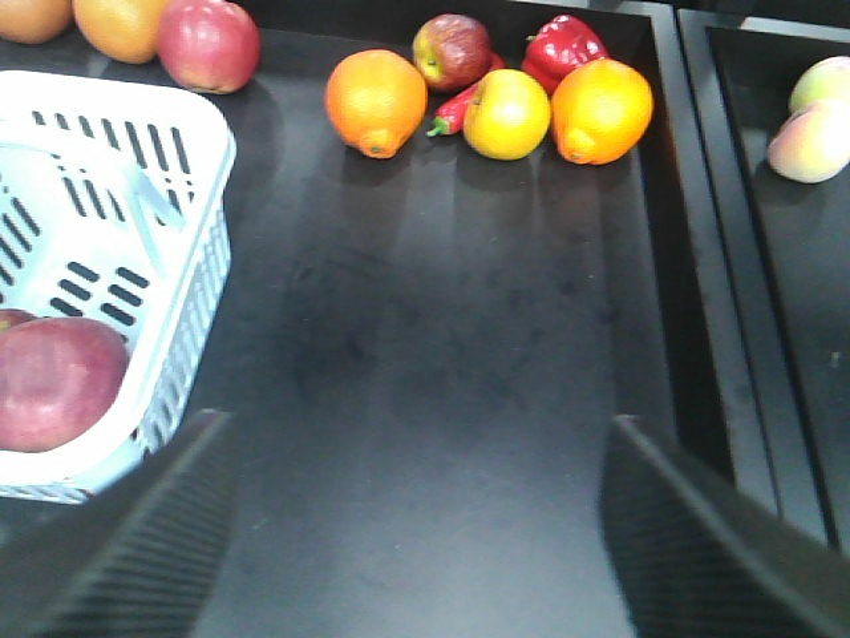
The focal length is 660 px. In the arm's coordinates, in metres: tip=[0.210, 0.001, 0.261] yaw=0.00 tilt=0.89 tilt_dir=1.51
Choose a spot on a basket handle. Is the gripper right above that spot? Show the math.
Basket handle: at (120, 173)
Going straight down, the gripper lands at: (374, 613)
Error right in the image ≈ -0.140 m
Error up in the image ≈ 0.184 m
Image right, in the arm's axes = (cos(yaw), sin(yaw)) = (cos(0.00), sin(0.00)) = (1.000, 0.000)
Image up, in the arm's axes = (-sin(yaw), cos(yaw)) = (0.000, 1.000)
Move = error right * image right + error up * image up = -0.140 * (1.000, 0.000) + 0.184 * (0.000, 1.000) = (-0.140, 0.184) m
Goal = tip + move = (0.210, 0.001) + (-0.140, 0.184) = (0.070, 0.185) m
Length of the move = sqrt((-0.140)^2 + 0.184^2) = 0.231 m
Lined up (within 0.02 m)? 0.231 >= 0.02, so no
